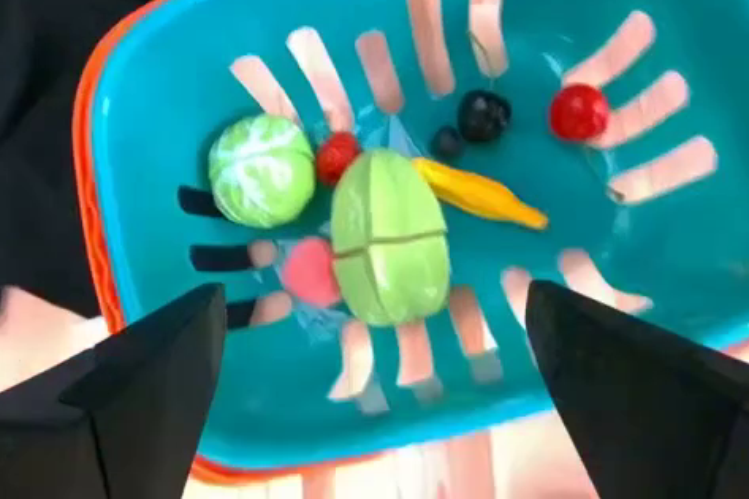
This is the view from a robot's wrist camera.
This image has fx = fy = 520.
gripper opening for the round light green toy cabbage at (262, 151) (mm): 47
the glossy green toy pepper longest visible dimension (mm): 75
grip width for the glossy green toy pepper (mm): 47
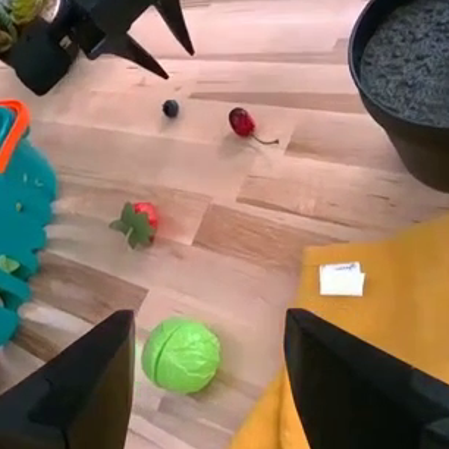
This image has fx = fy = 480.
gripper opening for the green ball (mm): 48
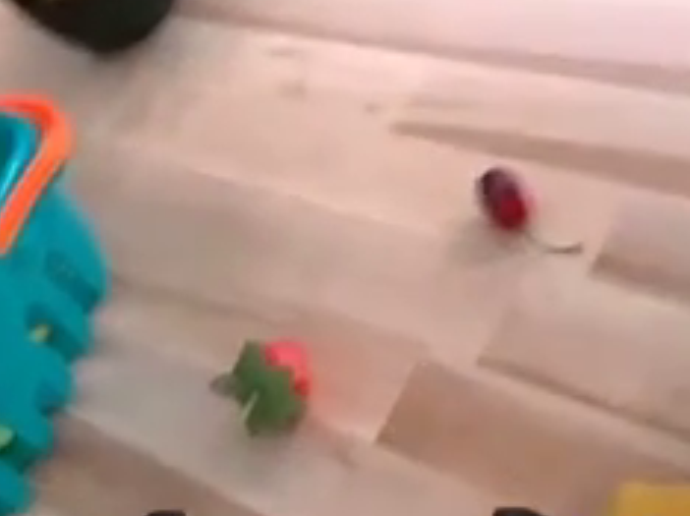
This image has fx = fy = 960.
gripper opening for the toy strawberry at (272, 378) (mm): 34
